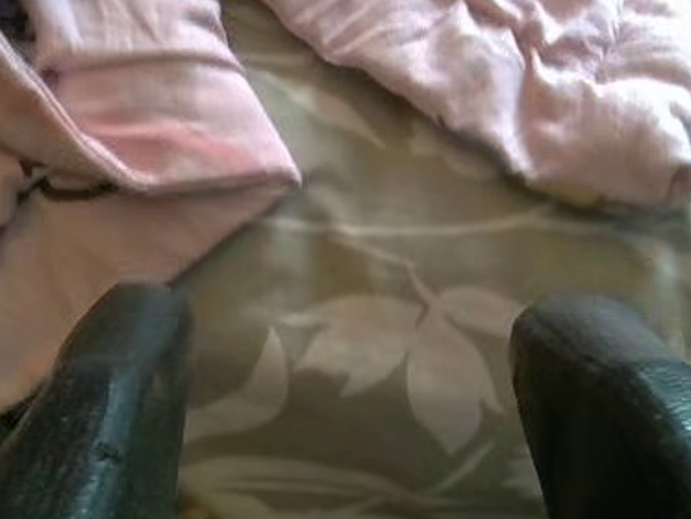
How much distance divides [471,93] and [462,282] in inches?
2.56

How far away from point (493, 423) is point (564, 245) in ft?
0.215

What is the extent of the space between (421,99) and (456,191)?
3.4cm

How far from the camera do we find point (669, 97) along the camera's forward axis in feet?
0.843

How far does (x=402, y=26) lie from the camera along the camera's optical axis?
0.272 metres

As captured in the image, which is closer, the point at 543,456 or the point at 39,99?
the point at 543,456

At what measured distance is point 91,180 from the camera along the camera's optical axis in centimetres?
23.6

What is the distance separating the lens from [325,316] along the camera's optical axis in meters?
0.258

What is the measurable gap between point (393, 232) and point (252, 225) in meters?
0.048

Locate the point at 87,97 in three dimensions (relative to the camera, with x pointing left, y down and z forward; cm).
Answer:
(8.3, -5.2, 23.6)

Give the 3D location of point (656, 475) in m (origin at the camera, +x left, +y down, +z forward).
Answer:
(-0.026, 0.018, 0.065)

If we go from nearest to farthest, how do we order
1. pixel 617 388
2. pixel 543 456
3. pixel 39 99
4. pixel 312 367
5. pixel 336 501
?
1. pixel 617 388
2. pixel 543 456
3. pixel 39 99
4. pixel 312 367
5. pixel 336 501

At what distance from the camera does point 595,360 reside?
7.9cm

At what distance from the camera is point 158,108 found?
0.241 m

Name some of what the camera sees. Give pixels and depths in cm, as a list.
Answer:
- leaf-patterned sheet (408, 401): 26.1 cm

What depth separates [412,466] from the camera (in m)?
0.280

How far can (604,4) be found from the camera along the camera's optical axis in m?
0.287
